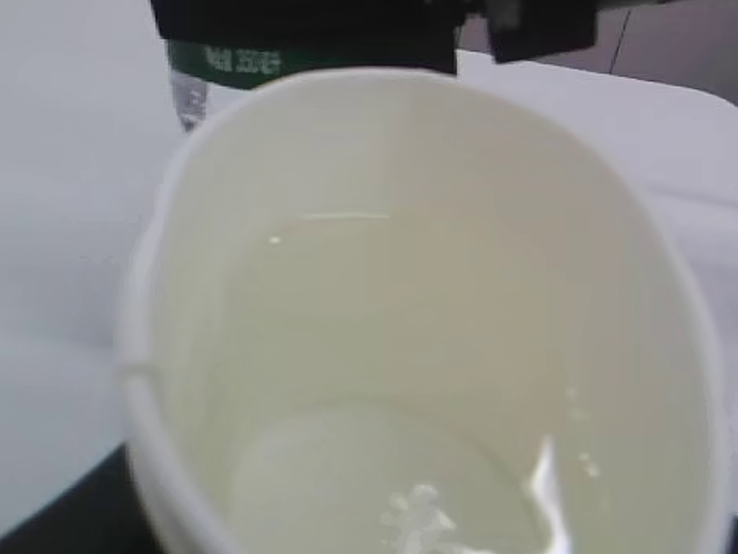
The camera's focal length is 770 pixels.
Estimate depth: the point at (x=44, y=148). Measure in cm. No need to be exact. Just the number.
31
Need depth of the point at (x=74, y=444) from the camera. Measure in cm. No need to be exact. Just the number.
21
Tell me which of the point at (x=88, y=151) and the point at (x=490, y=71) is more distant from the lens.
point at (x=490, y=71)
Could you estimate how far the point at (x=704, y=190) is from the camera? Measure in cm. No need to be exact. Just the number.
35
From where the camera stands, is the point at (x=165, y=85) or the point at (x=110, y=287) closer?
point at (x=110, y=287)
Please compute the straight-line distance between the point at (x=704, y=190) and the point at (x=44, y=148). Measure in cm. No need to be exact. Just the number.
29
